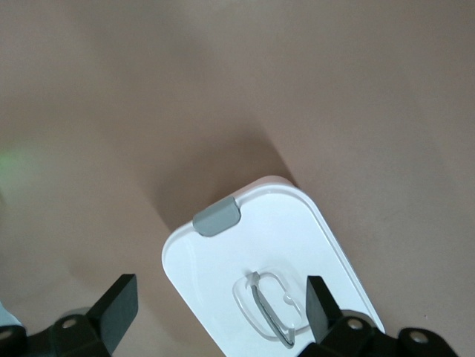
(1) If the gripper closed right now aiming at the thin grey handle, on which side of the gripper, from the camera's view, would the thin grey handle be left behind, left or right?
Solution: Right.
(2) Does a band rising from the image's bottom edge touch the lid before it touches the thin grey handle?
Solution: No.
